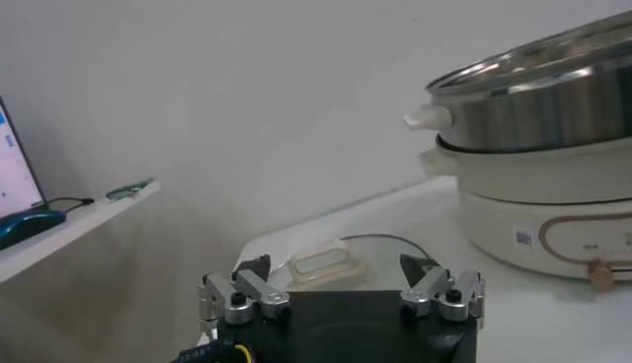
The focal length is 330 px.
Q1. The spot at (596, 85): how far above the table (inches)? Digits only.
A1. 7.7

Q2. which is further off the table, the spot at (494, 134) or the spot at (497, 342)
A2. spot at (494, 134)

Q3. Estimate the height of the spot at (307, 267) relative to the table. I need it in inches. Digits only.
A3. 1.6

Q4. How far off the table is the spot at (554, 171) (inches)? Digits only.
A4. 4.9

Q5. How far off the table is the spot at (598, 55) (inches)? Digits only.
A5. 8.5

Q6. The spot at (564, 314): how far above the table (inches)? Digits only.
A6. 0.0

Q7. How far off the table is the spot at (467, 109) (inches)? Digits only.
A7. 7.6

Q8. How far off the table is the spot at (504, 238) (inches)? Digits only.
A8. 1.8

